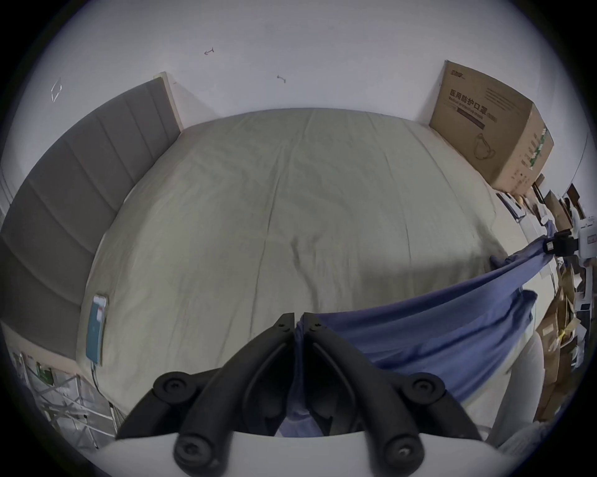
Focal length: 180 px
The range from the camera to point (285,219) is 320mm.
The range from the camera to point (388,176) is 397mm.
The range from the camera to point (402,164) is 435mm.
The range from the camera to point (166,161) is 507mm.
The range from the camera to point (306,304) is 236mm.
